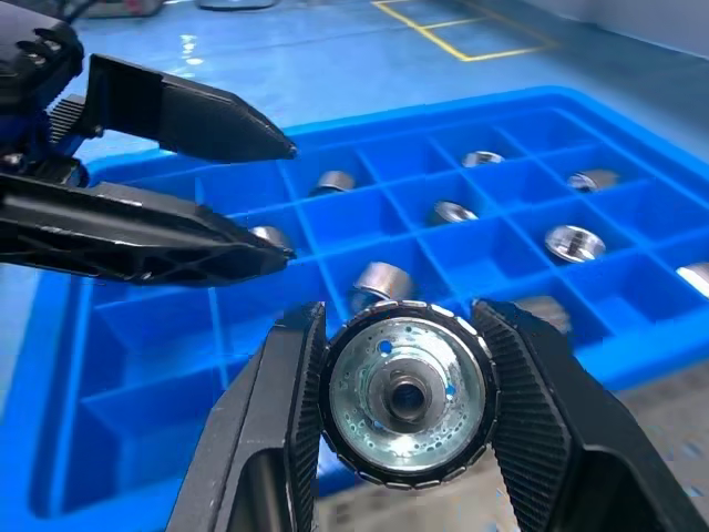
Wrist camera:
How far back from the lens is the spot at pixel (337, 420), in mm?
about 84 mm
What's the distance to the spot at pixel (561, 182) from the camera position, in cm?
about 23.9 cm
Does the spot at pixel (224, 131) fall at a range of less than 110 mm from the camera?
no
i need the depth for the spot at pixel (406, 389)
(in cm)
about 8.2 cm
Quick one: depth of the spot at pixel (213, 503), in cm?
about 5.4 cm
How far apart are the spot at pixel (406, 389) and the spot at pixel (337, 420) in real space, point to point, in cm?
about 1.5 cm
